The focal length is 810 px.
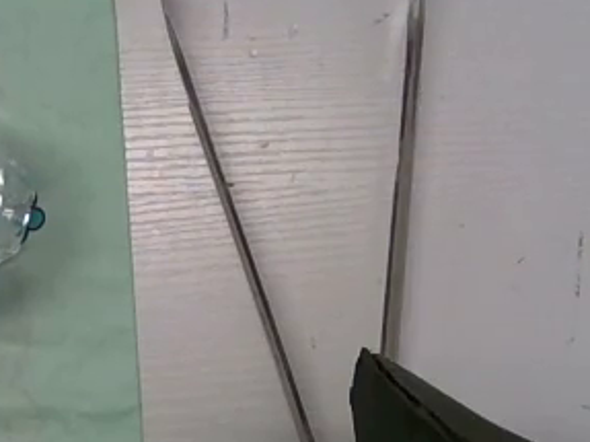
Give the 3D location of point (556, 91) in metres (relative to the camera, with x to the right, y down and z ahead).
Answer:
(0.102, -0.051, 0.344)

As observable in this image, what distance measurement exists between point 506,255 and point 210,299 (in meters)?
0.12

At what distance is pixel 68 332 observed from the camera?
32.7 cm

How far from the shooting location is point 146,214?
33.3 cm

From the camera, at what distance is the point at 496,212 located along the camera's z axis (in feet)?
1.11

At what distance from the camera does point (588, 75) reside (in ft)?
1.13

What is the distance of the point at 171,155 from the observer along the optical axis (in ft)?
1.10

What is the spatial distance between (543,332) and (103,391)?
17.9 cm

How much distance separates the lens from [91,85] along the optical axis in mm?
336

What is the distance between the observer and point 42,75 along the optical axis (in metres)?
0.34

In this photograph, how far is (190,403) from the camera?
327mm

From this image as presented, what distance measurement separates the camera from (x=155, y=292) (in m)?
0.33

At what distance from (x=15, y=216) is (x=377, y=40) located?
0.539 feet

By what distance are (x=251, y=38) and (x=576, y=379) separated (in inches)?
7.47

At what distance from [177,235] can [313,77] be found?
0.09 metres

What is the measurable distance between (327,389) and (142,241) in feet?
0.32

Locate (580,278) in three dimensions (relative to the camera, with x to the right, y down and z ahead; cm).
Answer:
(11.2, 2.4, 33.8)

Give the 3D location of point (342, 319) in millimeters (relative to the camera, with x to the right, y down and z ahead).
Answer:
(18, 40, 333)
